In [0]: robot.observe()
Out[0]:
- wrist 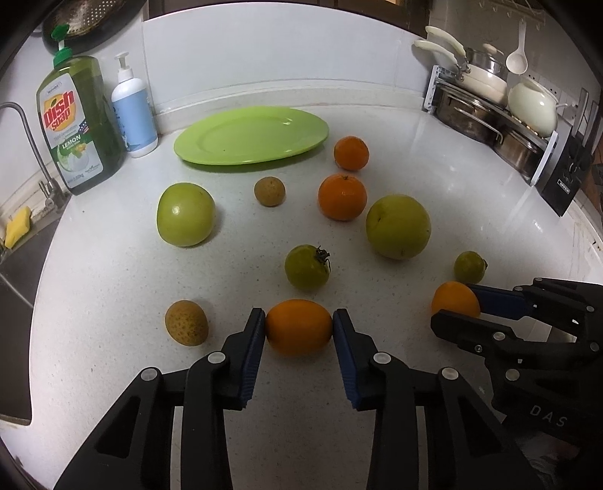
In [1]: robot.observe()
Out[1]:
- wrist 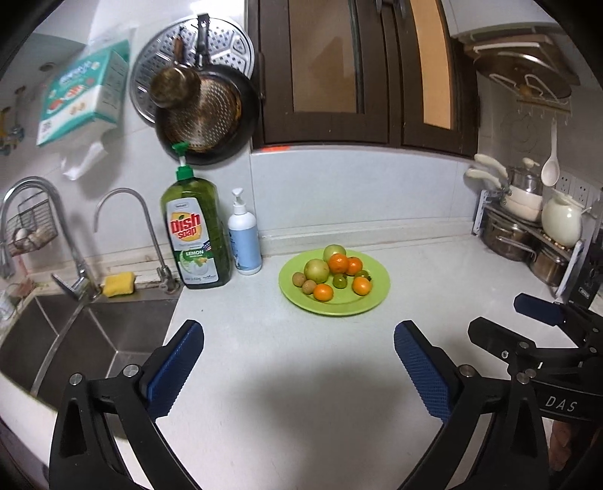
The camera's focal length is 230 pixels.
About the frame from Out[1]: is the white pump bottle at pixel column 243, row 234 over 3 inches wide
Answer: No
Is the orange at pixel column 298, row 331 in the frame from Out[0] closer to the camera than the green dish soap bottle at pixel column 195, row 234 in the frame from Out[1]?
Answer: Yes
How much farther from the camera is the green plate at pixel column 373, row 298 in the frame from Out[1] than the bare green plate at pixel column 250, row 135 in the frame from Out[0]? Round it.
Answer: 4 inches
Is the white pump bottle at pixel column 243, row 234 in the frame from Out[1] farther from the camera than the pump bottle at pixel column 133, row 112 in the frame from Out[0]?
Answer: Yes
